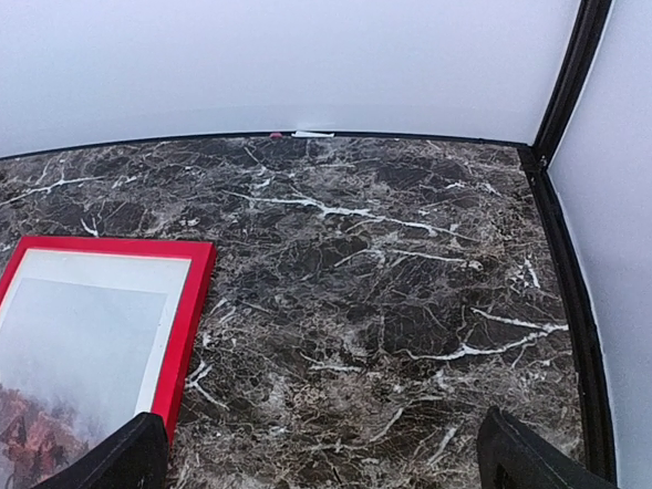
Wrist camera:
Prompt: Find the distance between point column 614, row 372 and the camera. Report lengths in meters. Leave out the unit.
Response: 0.334

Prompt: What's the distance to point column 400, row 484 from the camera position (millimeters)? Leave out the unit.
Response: 279

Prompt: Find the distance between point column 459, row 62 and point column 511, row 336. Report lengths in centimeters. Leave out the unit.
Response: 36.2

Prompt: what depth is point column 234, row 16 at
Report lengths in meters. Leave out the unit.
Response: 0.431

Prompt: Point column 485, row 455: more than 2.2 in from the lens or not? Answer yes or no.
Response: yes

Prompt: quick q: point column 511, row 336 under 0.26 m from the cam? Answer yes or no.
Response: no

